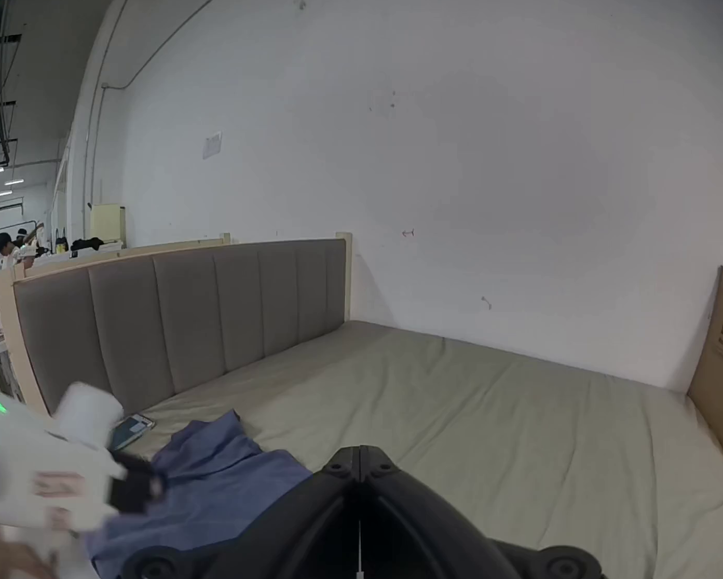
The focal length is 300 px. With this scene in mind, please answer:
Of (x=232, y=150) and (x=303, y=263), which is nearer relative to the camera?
(x=303, y=263)

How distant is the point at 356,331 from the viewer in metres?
1.153

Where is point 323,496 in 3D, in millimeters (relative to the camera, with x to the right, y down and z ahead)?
(-11, 57, 68)

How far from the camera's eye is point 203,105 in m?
1.722

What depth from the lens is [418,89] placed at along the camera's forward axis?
1007mm

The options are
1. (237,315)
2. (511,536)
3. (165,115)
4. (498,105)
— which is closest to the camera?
(511,536)

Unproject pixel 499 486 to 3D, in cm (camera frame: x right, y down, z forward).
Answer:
(23.6, 32.2, 38.3)

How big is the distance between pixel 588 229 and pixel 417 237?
2.073ft

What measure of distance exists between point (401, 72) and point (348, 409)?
126.0 centimetres

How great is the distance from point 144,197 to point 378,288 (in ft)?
9.181

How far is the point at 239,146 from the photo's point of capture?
61.70 inches

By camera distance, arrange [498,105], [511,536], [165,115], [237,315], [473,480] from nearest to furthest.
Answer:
[511,536], [473,480], [237,315], [498,105], [165,115]

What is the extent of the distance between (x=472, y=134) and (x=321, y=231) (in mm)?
776

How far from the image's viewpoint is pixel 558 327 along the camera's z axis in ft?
2.918

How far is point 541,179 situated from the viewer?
0.853m

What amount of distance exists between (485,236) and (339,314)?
0.656 meters

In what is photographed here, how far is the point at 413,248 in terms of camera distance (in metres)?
1.140

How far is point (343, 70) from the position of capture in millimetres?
1150

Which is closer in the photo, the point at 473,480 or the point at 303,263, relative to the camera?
the point at 473,480

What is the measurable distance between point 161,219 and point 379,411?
8.664 feet

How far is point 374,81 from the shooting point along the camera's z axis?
1092 mm

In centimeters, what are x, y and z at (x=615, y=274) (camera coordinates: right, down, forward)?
(85.6, -8.4, 75.9)

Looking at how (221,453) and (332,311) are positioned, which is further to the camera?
(332,311)
